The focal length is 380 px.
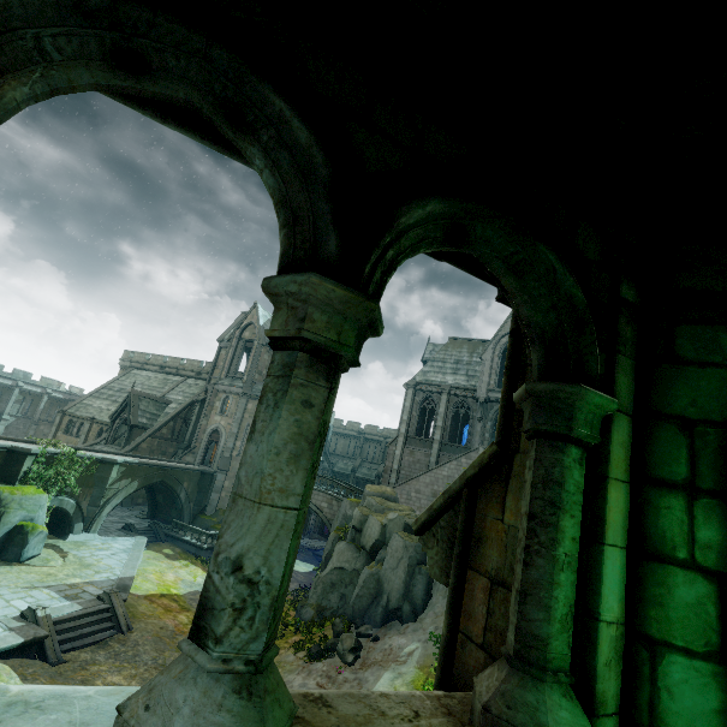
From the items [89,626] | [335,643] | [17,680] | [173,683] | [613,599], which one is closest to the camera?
[173,683]

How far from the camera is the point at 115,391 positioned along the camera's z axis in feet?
144

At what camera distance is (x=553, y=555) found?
1687 mm

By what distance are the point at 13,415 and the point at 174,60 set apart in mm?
67257

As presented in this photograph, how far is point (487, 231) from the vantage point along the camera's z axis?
1847mm

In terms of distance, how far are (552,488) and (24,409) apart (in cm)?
6836

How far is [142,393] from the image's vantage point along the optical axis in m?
37.0

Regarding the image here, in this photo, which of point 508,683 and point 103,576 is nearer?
point 508,683

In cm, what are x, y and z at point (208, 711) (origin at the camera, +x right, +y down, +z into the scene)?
(-42, 94, 102)

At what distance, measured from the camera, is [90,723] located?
3.78 ft

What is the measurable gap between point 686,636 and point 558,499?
2.50ft

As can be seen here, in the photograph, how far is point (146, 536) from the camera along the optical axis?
2805 centimetres

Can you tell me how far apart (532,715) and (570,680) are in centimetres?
23

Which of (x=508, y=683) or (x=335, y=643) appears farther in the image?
(x=335, y=643)

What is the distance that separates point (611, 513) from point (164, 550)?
32561 mm

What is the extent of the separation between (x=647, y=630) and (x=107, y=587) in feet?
74.8

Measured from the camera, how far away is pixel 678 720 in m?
1.59

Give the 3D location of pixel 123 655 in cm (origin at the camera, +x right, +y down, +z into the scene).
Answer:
(-917, 1111, 1430)

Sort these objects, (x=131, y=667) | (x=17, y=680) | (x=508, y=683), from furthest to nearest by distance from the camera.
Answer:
(x=131, y=667) → (x=17, y=680) → (x=508, y=683)

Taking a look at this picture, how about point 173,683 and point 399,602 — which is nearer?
point 173,683

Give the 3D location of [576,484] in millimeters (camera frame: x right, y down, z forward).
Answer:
(985, 563, 1801)

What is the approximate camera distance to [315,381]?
134cm

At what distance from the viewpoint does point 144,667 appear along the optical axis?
45.9 ft
